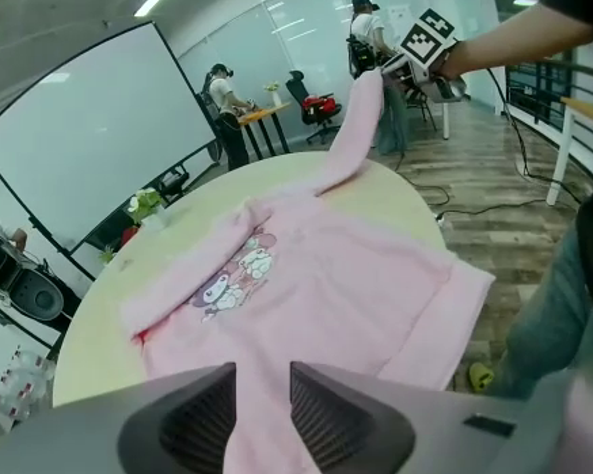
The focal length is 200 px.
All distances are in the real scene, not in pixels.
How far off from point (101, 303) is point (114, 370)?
30.0cm

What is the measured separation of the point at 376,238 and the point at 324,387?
22.8 cm

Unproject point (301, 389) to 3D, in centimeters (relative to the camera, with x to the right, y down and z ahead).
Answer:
(0.6, 8.1, 9.3)

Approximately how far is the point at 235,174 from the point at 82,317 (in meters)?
0.731

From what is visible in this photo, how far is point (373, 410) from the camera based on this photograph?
0.066 m

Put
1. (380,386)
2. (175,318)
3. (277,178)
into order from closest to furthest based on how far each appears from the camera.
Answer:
(380,386)
(175,318)
(277,178)

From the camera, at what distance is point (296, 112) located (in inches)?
130.64

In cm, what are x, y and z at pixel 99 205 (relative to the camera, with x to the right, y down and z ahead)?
(-107.7, -21.5, 83.1)

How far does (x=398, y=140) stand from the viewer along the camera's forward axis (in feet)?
6.941

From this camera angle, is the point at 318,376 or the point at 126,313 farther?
the point at 126,313

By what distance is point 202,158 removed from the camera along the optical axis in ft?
13.098

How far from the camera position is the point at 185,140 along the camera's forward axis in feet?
3.648

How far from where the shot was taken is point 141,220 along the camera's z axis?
56.1 centimetres

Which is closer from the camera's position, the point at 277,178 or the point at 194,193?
the point at 277,178

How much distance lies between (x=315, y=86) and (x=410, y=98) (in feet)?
4.743

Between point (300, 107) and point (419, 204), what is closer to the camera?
point (419, 204)

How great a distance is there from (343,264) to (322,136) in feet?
11.339

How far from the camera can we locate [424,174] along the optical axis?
1713mm

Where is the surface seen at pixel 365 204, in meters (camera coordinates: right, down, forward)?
(0.120, -0.057, 0.356)

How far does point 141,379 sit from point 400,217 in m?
0.456

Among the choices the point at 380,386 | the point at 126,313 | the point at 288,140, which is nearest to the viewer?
the point at 380,386

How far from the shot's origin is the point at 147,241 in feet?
1.918

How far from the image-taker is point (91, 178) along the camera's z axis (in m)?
0.768
